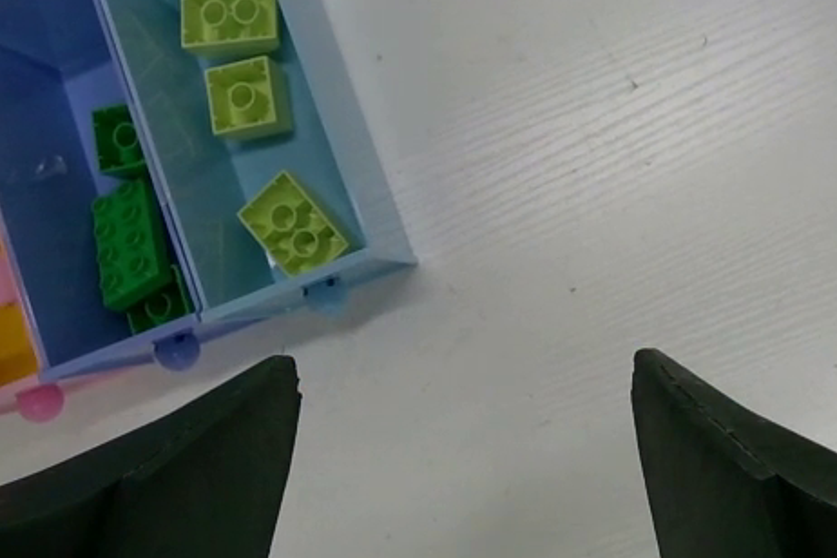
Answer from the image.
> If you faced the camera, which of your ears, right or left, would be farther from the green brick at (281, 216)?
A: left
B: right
A
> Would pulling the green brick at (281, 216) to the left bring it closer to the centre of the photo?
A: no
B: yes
A
